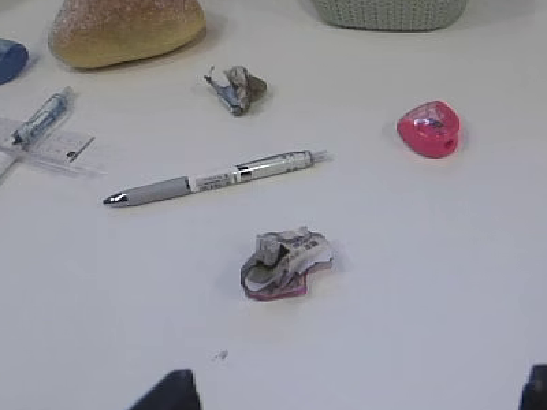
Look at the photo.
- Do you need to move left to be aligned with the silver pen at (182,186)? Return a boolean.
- True
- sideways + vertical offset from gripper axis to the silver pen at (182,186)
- Left: 4.3 inches; down: 2.9 inches.
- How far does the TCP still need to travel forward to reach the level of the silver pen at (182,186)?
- About 12.7 inches.
